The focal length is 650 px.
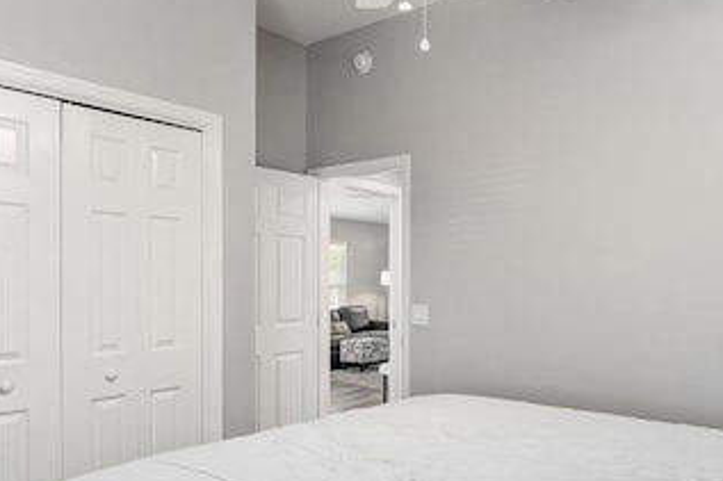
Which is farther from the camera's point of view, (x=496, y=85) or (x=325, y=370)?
(x=325, y=370)

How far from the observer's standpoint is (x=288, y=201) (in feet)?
13.5

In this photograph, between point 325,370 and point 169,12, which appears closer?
point 169,12

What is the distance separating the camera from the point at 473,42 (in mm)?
3498

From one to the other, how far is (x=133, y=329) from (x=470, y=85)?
6.69ft

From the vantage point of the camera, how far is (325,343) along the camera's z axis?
416 cm

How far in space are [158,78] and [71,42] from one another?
1.15 ft

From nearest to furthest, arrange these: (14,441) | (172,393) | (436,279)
(14,441), (172,393), (436,279)

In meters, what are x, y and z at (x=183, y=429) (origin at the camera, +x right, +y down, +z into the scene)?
(-0.78, 0.86, 3.04)

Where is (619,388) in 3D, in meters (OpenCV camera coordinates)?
(1.20, 0.69, 2.81)

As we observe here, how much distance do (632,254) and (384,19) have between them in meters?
2.05

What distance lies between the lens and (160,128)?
3.06 meters

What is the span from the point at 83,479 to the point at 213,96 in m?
2.05

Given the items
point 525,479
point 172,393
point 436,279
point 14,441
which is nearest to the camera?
point 525,479

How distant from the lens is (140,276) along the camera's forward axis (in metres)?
2.94

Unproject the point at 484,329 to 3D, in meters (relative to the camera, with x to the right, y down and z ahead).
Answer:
(0.66, 0.48, 3.35)

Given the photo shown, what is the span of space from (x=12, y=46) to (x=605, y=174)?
7.90 ft

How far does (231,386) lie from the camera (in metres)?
3.24

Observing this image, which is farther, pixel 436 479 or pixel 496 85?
pixel 496 85

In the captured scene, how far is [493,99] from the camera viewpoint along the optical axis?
339 cm

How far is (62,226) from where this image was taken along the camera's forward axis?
2722 mm

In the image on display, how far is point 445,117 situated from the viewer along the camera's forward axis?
11.8ft

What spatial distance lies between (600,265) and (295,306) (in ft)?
6.33
